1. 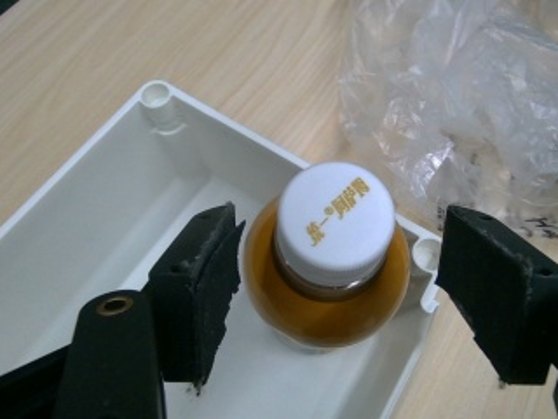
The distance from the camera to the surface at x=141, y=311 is 0.066 m.
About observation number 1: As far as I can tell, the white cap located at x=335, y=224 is 0.091 m from the camera.
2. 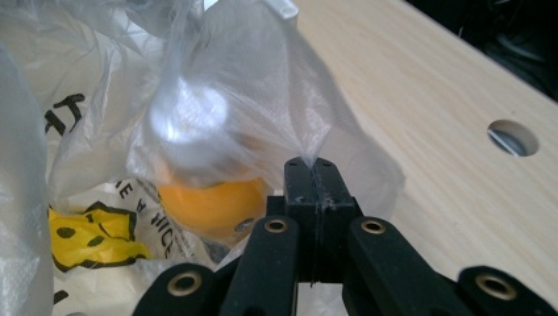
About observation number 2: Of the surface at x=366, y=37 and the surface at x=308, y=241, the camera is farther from the surface at x=366, y=37.
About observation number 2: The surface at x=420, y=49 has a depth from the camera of 0.388 m.
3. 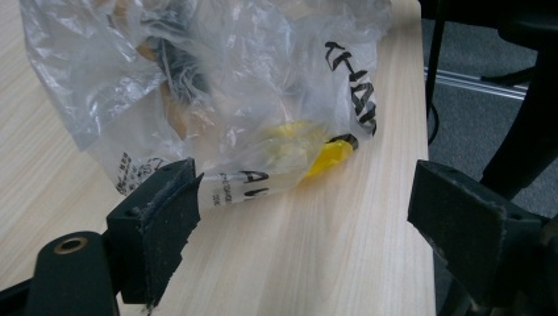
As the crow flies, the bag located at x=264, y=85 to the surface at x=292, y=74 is 0.026 m.
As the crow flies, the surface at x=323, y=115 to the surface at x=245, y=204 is 0.087 m.
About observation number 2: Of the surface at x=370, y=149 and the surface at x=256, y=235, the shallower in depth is the surface at x=256, y=235.
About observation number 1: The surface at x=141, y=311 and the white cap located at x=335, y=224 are 0.047 m apart.
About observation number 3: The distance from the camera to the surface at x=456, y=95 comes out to 1.168 m.
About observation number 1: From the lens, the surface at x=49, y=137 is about 0.311 m away.
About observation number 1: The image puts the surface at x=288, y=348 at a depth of 0.239 m.
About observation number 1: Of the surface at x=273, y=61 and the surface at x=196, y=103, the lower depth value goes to the surface at x=196, y=103.
